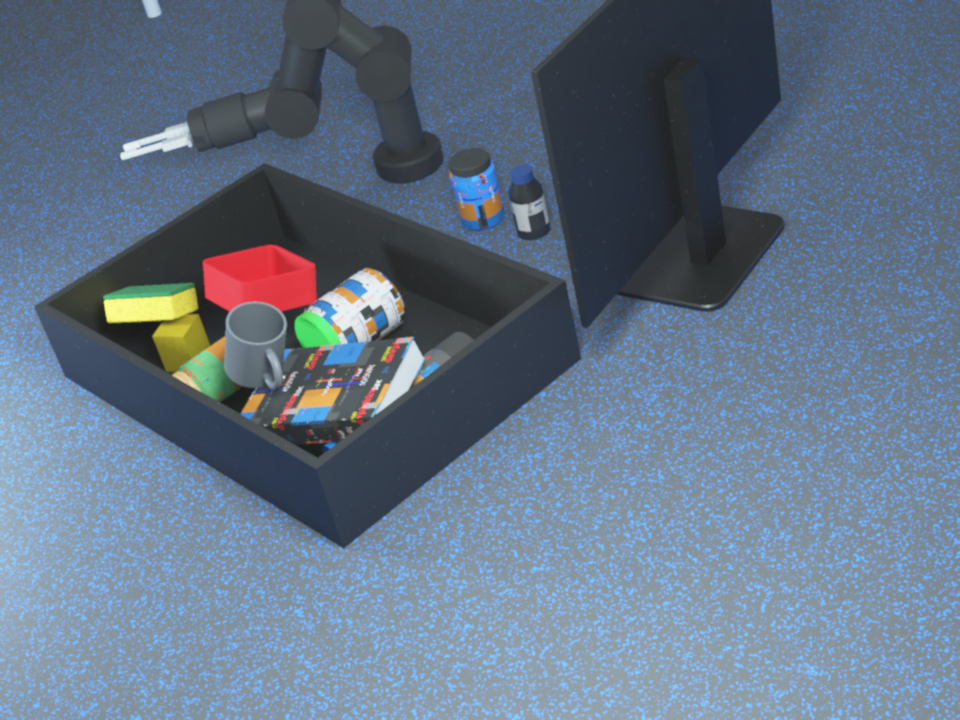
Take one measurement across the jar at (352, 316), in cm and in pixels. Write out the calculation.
Actual size: about 13.3 cm
Edges: (309, 346), (395, 287)
Size in pixels = sqrt((395 - 309)^2 + (346 - 287)^2) = 104 px
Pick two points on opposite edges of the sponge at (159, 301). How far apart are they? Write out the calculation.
Actual size: about 11.9 cm
Edges: (105, 305), (196, 300)
Size in pixels = sqrt((196 - 105)^2 + (305 - 300)^2) = 91 px
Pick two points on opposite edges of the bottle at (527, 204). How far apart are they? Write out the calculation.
Actual size: about 10.7 cm
Edges: (519, 165), (535, 239)
Size in pixels = sqrt((535 - 519)^2 + (239 - 165)^2) = 76 px
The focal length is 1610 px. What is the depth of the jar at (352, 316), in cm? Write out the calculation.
Depth = focal length * actual size / size in pixels = 1610 * 13.3 / 104 = 205.9 cm
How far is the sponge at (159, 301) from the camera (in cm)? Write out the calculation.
Depth = focal length * actual size / size in pixels = 1610 * 11.9 / 91 = 210.5 cm
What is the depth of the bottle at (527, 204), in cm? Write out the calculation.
Depth = focal length * actual size / size in pixels = 1610 * 10.7 / 76 = 226.7 cm
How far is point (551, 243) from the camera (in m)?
2.219
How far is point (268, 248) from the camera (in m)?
2.122
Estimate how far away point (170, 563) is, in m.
1.843
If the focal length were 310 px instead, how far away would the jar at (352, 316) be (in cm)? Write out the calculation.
Depth = focal length * actual size / size in pixels = 310 * 13.3 / 104 = 39.6 cm
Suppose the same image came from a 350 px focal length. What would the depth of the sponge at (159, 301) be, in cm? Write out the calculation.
Depth = focal length * actual size / size in pixels = 350 * 11.9 / 91 = 45.8 cm
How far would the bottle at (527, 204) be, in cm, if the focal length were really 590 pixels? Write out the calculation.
Depth = focal length * actual size / size in pixels = 590 * 10.7 / 76 = 83.1 cm
